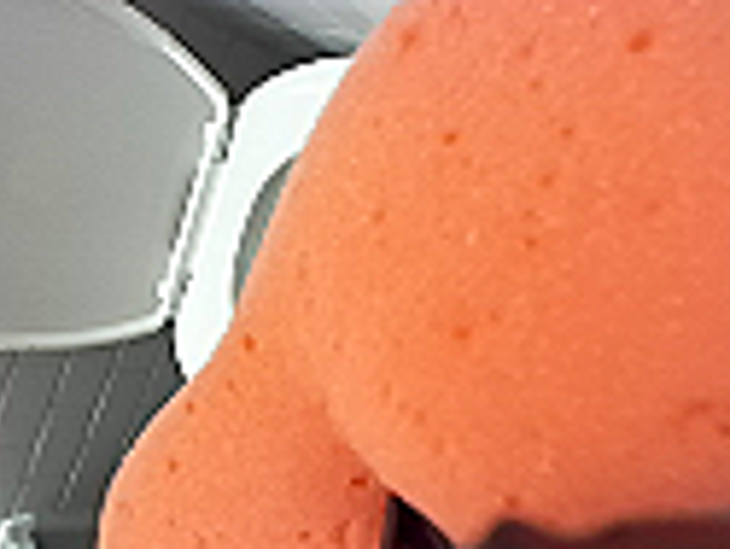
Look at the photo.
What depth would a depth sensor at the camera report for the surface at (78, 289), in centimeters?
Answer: About 54 cm.
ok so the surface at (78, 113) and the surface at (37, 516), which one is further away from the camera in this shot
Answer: That's the surface at (37, 516).
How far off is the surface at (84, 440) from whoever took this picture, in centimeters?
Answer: Roughly 91 cm from the viewpoint.
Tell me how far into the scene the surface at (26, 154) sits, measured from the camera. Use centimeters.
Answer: Close to 47 cm.
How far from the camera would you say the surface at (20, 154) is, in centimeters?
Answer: It's roughly 47 cm from the lens.
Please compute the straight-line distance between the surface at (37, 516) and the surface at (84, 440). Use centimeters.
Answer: Around 17 cm, point to point.
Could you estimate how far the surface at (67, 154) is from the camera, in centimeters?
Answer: I'd estimate 50 cm.
